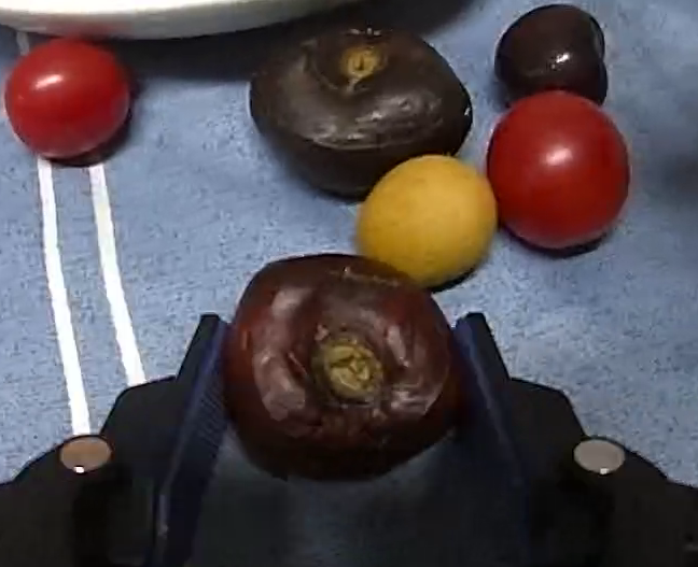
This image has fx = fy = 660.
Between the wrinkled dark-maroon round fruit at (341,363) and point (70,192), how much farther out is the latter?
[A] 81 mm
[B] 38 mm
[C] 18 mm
B
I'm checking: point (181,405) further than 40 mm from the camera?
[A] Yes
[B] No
A
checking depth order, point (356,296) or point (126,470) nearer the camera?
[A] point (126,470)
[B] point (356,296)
A
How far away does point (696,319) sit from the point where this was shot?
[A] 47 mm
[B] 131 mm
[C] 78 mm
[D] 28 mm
B
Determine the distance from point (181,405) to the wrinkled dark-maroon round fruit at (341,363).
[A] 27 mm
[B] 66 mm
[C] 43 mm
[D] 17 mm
A
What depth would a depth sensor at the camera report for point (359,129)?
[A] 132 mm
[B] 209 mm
A
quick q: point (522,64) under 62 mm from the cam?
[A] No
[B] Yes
A
